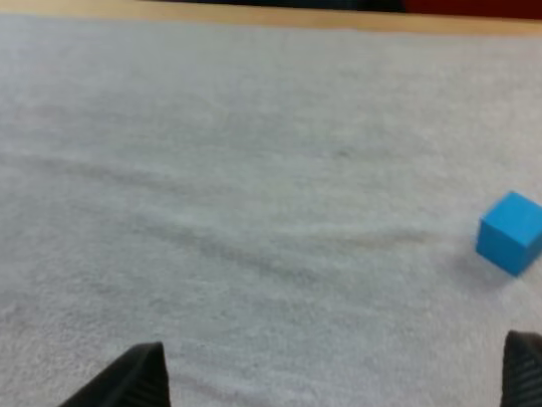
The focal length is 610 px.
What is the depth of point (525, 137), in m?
0.549
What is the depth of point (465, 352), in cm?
42.9
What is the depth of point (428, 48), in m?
0.638
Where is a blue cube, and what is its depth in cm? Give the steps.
Location: (514, 234)
Edge pixels: (493, 262), (533, 202)
Size in the image = √((533 − 493)² + (262 − 202)²) = 72 px
Actual size ≈ 5.3 cm
Depth = focal length × actual size / size in the image = 610 × 5.3 / 72 = 44.9 cm
